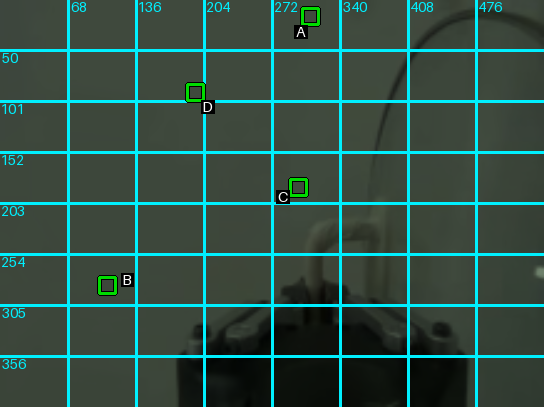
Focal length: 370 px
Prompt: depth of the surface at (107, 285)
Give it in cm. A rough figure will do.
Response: 56 cm.

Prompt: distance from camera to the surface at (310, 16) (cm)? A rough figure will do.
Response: 53 cm.

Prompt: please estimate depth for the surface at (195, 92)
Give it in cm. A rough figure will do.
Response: 54 cm.

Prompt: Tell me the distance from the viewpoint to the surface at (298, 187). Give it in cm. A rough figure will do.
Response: 53 cm.

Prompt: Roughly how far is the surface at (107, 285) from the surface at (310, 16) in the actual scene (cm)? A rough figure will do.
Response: 50 cm.

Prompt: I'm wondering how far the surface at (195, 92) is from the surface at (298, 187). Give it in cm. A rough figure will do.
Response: 20 cm.

